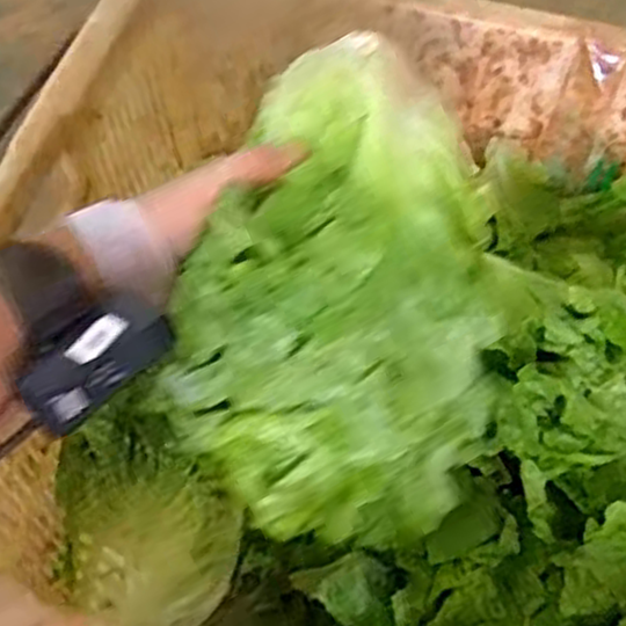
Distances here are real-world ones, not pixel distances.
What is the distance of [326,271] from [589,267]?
0.355 meters

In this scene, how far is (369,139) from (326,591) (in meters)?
0.278

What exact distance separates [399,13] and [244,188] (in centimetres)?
25.2

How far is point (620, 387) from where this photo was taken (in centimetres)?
52.6

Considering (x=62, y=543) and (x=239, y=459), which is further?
(x=62, y=543)

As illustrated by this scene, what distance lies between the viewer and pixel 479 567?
20.62 inches

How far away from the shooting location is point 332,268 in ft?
1.309

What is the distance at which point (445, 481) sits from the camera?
47.0cm

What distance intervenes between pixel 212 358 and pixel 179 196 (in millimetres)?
82

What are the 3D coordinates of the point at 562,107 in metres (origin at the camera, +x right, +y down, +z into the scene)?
(0.187, -0.154, 0.645)

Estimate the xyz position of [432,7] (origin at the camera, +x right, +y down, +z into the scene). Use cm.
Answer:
(8.4, -21.3, 60.6)

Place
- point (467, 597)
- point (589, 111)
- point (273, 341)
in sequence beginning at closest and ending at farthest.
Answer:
point (273, 341), point (467, 597), point (589, 111)

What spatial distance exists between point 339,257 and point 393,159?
0.196 ft

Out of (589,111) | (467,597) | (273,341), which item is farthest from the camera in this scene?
(589,111)

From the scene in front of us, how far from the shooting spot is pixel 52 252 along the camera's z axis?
42.8 cm

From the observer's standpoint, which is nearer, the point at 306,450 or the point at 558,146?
the point at 306,450

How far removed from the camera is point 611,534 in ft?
1.625

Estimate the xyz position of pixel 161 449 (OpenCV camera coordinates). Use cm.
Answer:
(-10.8, 9.8, 63.3)

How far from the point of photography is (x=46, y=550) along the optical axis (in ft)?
2.105

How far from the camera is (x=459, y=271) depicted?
0.425m

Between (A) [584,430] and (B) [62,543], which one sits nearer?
(A) [584,430]

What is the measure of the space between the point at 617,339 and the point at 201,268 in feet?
0.837

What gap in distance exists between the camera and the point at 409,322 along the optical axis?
413 millimetres
